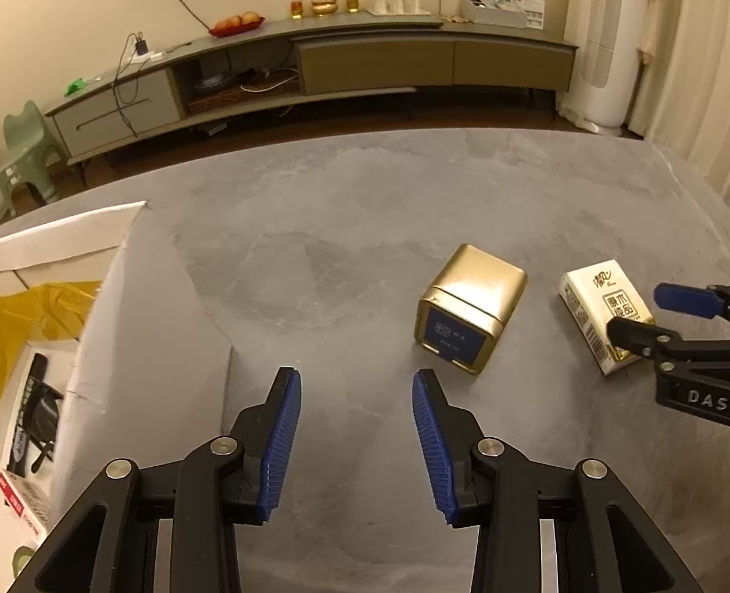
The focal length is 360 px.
Which is farther out, the spot at pixel [173, 143] or the spot at pixel [526, 315]?
Answer: The spot at pixel [173, 143].
Estimate depth: the spot at pixel [442, 437].
Answer: 0.084m.
What distance separates the spot at pixel [394, 20] from the camera?
Answer: 0.993m.
If I drew a straight line from the spot at pixel [520, 157] to the spot at pixel [144, 404], how long would it be?
Answer: 0.384m.
